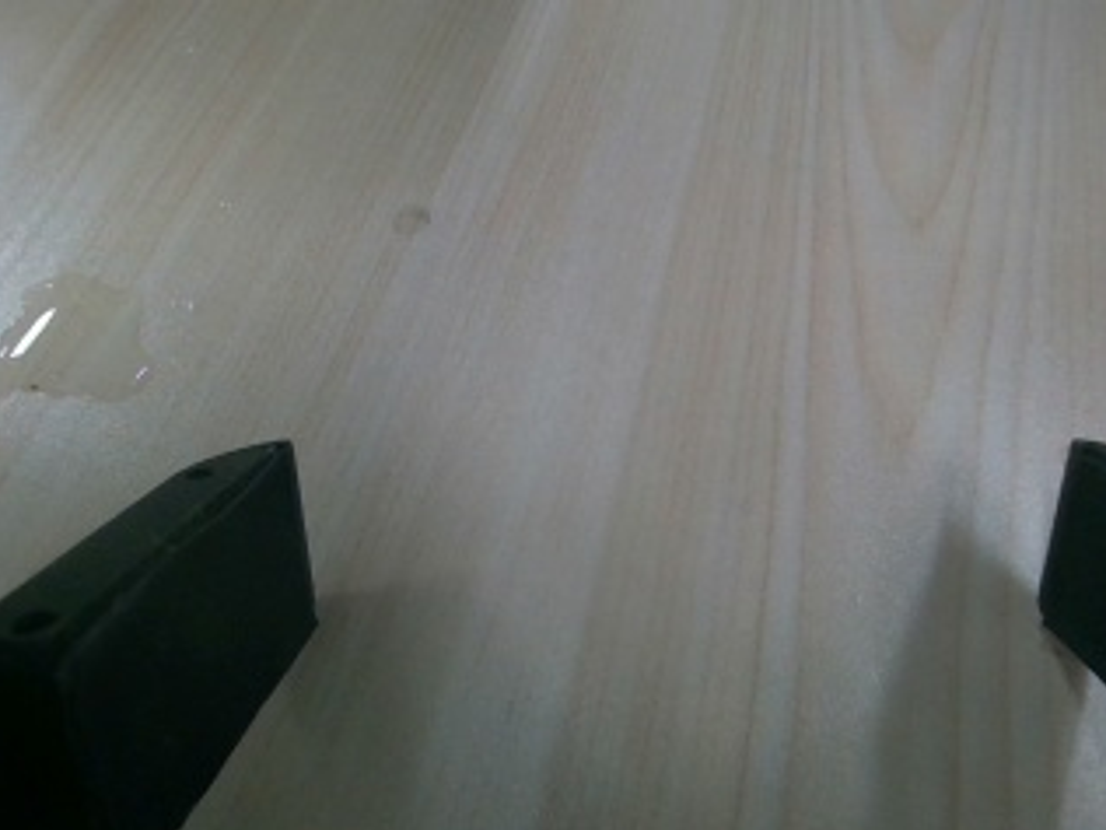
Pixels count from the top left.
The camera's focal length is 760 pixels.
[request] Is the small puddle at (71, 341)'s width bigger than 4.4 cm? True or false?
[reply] false
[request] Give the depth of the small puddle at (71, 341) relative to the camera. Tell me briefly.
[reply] The small puddle at (71, 341) sits 11.3 cm from the camera.
